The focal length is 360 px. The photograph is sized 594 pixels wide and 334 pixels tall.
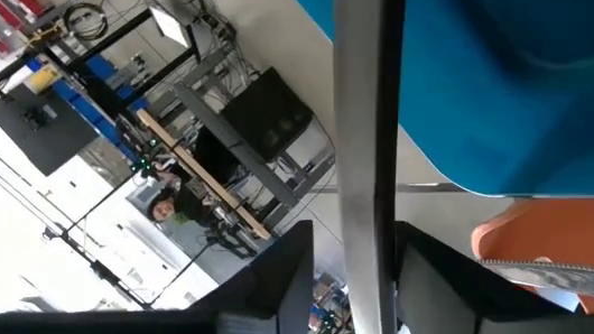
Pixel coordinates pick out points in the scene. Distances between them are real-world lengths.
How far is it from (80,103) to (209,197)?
1122 mm

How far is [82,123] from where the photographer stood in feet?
8.401

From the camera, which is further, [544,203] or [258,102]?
[258,102]

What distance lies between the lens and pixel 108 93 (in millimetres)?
2709

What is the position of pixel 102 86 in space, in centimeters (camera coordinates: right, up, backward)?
(-139.8, 57.7, -270.5)

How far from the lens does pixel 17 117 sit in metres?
2.497

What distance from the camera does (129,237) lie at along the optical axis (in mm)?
3846

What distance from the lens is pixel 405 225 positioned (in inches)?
3.90

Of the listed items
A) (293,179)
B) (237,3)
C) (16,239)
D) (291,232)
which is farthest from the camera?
(16,239)

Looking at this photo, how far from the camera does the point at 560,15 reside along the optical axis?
12.9 cm

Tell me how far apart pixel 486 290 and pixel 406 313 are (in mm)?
32

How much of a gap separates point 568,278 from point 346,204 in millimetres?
100

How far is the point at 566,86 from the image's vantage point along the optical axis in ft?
0.448

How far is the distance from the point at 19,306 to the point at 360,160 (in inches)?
182.15

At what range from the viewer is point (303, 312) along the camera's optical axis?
0.269ft

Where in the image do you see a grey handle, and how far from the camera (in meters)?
[364, 147], 0.080 meters

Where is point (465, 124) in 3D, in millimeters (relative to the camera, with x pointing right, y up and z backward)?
(69, 17, -144)

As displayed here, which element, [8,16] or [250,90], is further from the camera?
[8,16]
